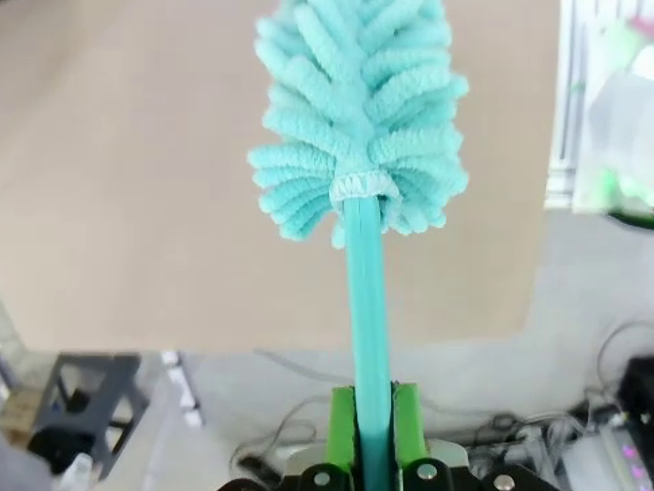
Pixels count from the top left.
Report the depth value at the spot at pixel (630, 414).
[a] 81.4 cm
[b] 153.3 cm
[b]
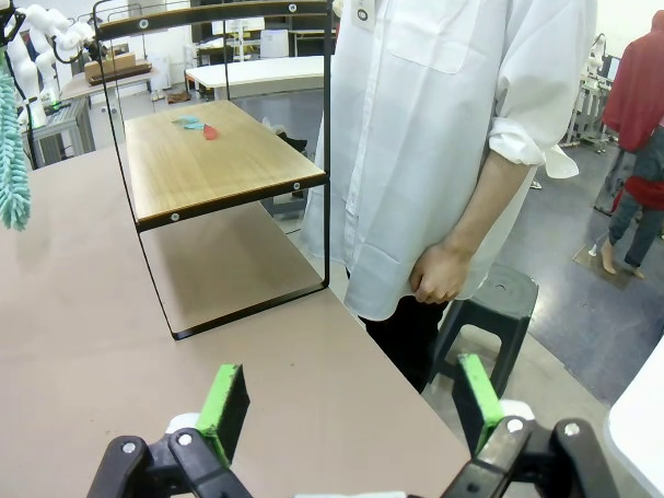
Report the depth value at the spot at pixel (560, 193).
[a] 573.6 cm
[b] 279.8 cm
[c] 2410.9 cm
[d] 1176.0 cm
[b]
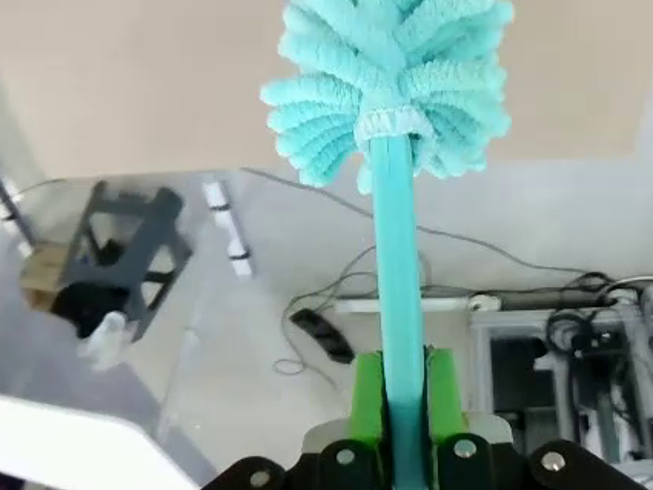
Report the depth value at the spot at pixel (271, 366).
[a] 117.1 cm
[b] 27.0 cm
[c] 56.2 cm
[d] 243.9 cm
[d]
